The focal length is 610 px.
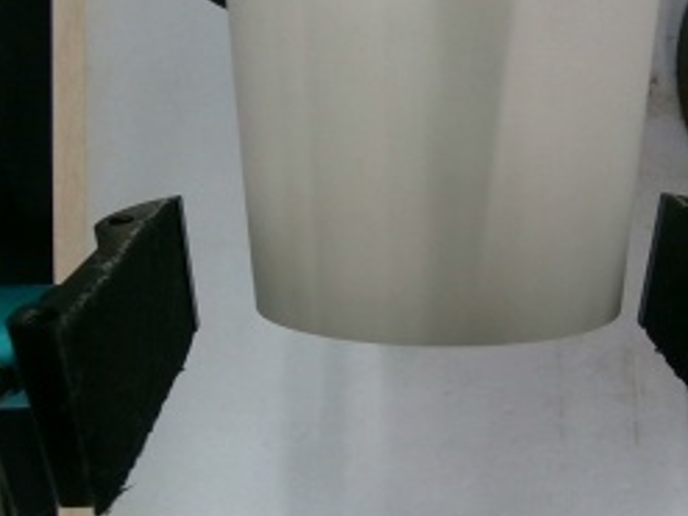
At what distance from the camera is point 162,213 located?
0.100m

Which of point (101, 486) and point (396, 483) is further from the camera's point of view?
point (396, 483)

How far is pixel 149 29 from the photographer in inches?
7.42

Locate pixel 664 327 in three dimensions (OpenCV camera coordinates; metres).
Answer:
(0.051, 0.011, 0.093)

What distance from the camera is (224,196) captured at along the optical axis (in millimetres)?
186

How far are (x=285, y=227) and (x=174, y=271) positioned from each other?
3.0 cm

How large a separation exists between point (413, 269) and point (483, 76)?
0.024 metres

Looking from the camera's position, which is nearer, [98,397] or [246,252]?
[98,397]

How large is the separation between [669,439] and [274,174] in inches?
6.28

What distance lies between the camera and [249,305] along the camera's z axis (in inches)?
7.24

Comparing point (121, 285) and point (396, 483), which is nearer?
point (121, 285)

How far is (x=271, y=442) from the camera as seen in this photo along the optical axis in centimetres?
18.2

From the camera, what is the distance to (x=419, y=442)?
0.180 m

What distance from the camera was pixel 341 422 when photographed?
18.1 centimetres

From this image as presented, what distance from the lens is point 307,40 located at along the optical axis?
72 millimetres

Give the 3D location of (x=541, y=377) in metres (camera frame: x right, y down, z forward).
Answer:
(0.060, 0.036, 0.180)

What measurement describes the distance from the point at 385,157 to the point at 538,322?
1.15 inches

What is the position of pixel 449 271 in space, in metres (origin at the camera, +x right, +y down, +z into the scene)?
(0.013, 0.002, 0.074)

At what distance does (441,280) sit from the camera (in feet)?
0.243

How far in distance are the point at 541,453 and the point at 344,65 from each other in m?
0.148

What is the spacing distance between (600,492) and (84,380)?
161mm
